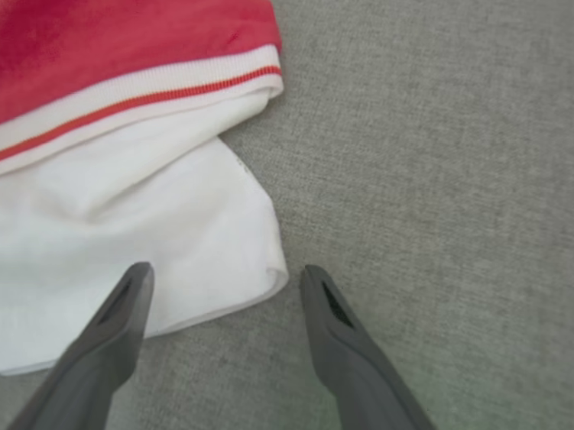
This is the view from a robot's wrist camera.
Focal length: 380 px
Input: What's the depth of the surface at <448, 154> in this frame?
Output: Around 12.0 centimetres.
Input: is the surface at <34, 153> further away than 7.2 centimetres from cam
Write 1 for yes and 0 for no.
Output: 1
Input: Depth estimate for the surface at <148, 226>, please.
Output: Around 10.1 centimetres.
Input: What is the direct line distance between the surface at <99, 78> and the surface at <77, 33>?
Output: Around 2.0 centimetres.
